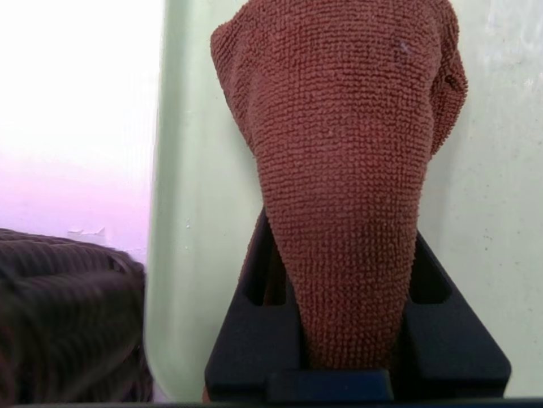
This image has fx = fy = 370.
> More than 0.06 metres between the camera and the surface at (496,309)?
yes
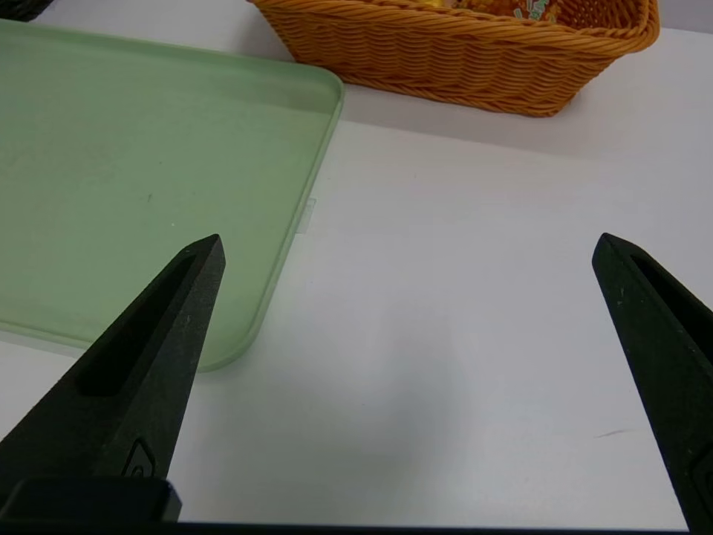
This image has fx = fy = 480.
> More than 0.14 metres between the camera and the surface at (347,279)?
yes
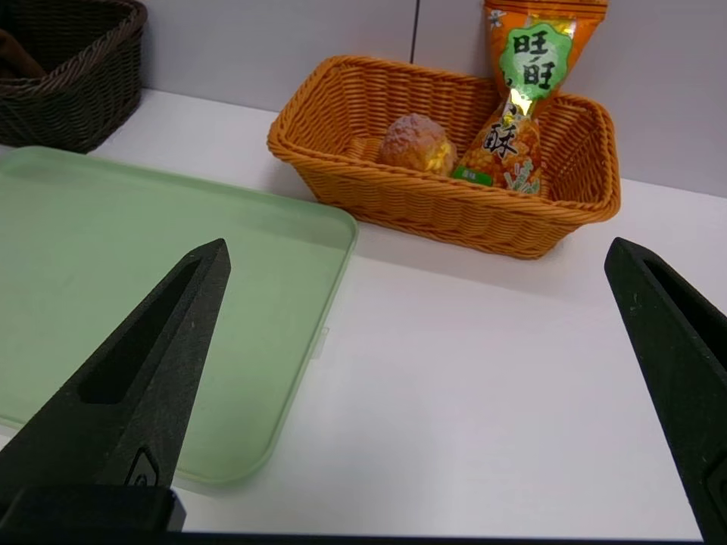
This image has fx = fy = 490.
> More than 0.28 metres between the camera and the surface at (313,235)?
yes
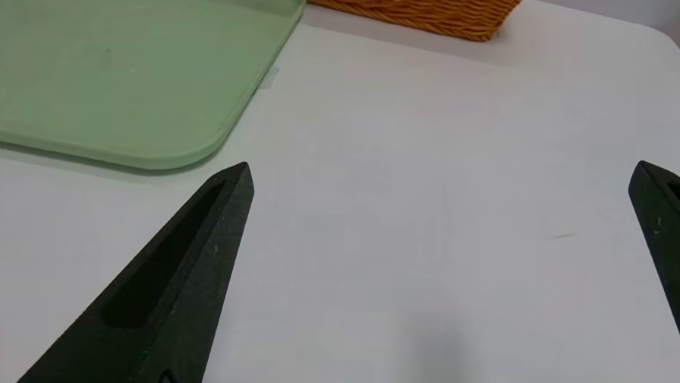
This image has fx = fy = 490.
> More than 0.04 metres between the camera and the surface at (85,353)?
yes
